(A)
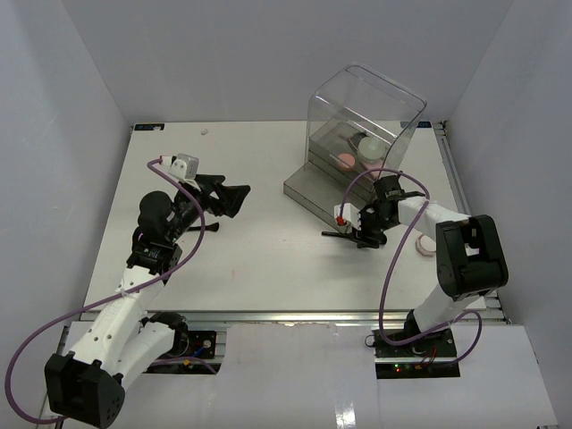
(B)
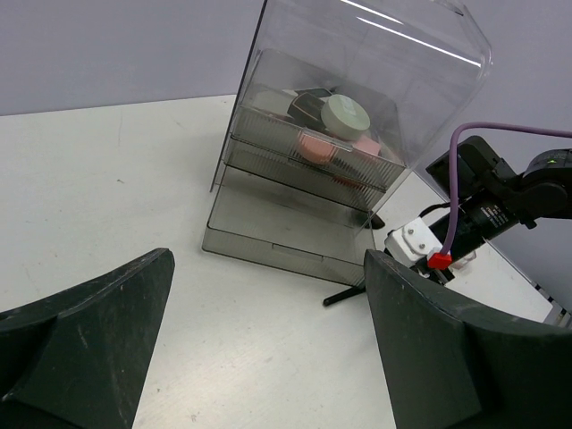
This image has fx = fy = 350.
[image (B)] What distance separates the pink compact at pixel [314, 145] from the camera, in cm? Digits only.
47.0
